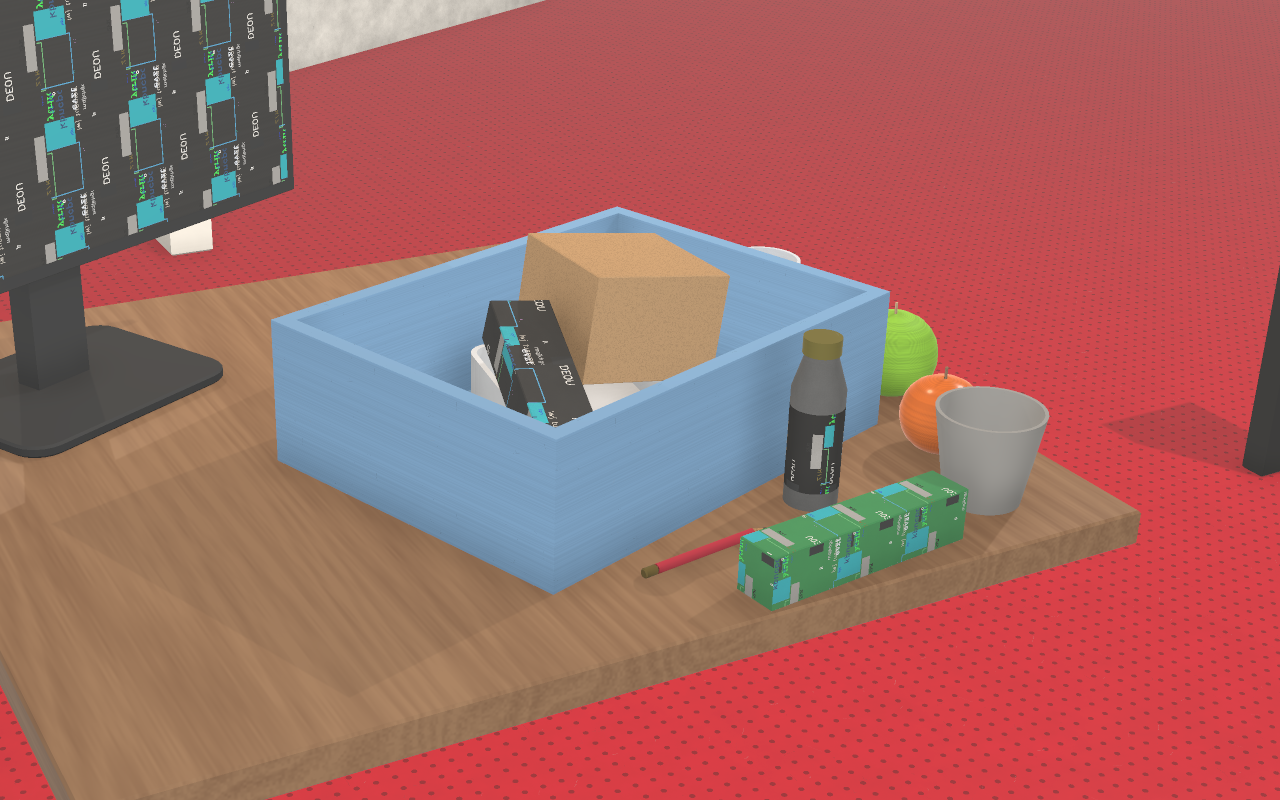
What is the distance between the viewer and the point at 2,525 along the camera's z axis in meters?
1.364

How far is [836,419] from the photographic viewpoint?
1.402 meters

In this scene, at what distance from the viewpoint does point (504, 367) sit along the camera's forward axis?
1.429 m

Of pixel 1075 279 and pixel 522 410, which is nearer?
pixel 522 410

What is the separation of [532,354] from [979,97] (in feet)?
12.473

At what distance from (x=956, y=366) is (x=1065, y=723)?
111.5 cm

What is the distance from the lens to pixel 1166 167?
14.676ft

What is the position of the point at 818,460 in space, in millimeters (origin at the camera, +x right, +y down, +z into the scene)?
(135, 46, 1411)

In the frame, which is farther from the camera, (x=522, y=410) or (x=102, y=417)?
(x=102, y=417)

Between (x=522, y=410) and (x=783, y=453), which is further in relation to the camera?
(x=783, y=453)

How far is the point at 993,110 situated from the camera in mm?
4891

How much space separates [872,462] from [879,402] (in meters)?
0.079

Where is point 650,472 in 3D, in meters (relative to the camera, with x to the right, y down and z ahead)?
(0.008, 0.052, 1.347)

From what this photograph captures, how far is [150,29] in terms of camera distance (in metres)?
1.550

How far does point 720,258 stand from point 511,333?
26.4 centimetres

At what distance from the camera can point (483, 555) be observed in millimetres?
1340

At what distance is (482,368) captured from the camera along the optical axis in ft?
5.023
